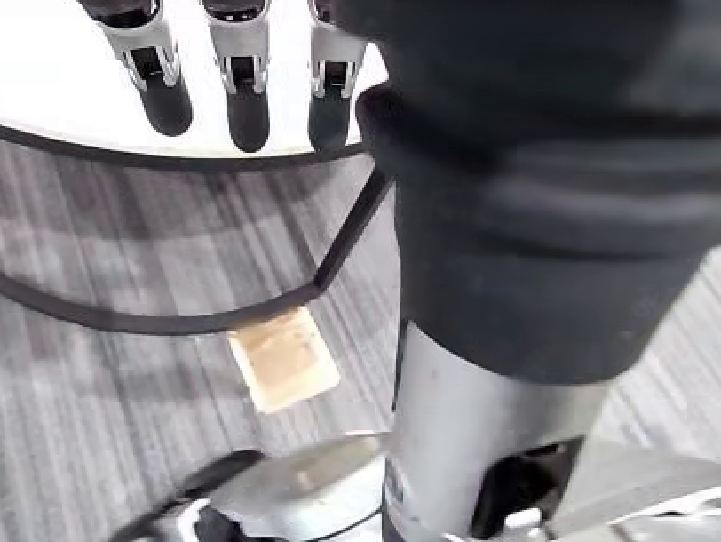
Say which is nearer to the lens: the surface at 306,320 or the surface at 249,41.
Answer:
Closer: the surface at 249,41
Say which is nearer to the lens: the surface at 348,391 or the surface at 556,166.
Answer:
Closer: the surface at 556,166
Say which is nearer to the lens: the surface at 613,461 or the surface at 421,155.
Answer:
Closer: the surface at 421,155
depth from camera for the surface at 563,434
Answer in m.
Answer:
I'd estimate 0.092 m.
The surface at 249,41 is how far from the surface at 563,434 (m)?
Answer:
Approximately 0.128 m.
